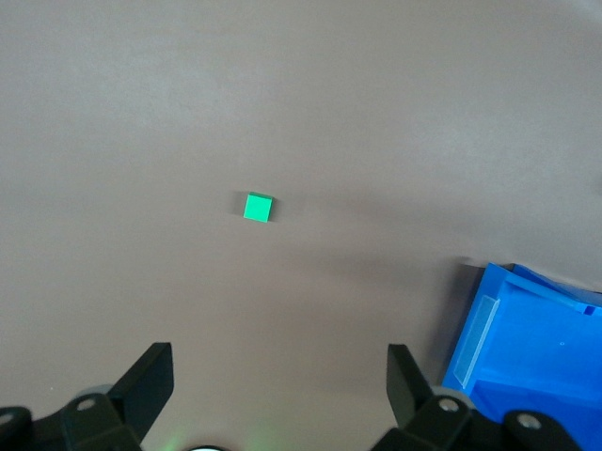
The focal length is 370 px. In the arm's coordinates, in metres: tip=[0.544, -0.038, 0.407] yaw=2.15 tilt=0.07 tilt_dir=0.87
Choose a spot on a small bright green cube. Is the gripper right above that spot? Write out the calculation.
Small bright green cube: at (258, 207)
Spot straight below the gripper: (291, 229)
Error right in the image ≈ -0.046 m
Error up in the image ≈ 0.039 m
Image right, in the arm's axes = (cos(yaw), sin(yaw)) = (cos(2.15), sin(2.15)) = (-0.547, 0.837)
Image up, in the arm's axes = (-sin(yaw), cos(yaw)) = (-0.837, -0.547)
Move = error right × image right + error up × image up = -0.046 × (-0.547, 0.837) + 0.039 × (-0.837, -0.547) = (-0.007, -0.060) m
Target = tip + move = (0.544, -0.038) + (-0.007, -0.060) = (0.537, -0.098) m
Length of the move = √((-0.007)² + (-0.060)²) = 0.060 m
Lined up (within 0.02 m)? 0.060 ≥ 0.02, so no
